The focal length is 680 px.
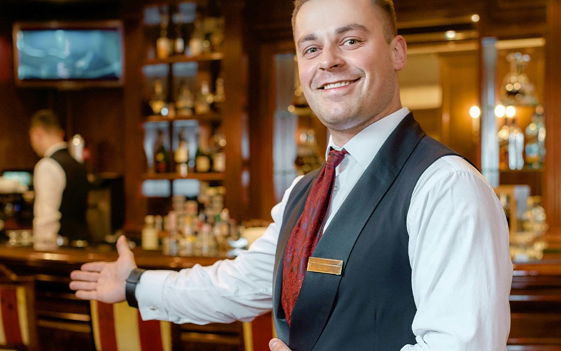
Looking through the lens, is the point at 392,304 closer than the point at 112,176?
Yes

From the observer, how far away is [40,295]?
317 centimetres

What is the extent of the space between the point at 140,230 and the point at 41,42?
1888 millimetres

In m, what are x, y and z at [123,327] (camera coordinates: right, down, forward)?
(-0.52, 0.51, 2.30)

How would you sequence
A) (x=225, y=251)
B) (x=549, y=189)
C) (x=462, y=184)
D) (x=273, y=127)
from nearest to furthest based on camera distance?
(x=462, y=184) < (x=225, y=251) < (x=549, y=189) < (x=273, y=127)

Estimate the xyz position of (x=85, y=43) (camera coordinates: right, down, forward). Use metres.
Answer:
(-1.68, -1.14, 6.00)

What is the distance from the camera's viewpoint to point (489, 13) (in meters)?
4.52

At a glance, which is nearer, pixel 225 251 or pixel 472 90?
pixel 225 251

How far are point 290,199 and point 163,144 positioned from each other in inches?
177

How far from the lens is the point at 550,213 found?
4.26 metres

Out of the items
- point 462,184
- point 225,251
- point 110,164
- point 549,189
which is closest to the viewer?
point 462,184

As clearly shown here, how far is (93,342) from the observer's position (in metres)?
2.39

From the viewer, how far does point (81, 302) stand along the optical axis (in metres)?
3.01

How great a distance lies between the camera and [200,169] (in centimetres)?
554

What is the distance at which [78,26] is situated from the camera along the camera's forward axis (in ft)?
19.6

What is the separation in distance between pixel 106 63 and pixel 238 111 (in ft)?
4.73

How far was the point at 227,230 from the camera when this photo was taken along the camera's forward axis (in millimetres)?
3557

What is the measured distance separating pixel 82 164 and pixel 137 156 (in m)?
1.09

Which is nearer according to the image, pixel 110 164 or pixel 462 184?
pixel 462 184

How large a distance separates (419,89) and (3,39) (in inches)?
151

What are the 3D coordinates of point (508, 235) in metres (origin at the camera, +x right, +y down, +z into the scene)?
(0.36, 0.09, 1.05)

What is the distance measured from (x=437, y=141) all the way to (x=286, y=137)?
13.5 ft

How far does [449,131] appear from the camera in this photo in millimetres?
6061
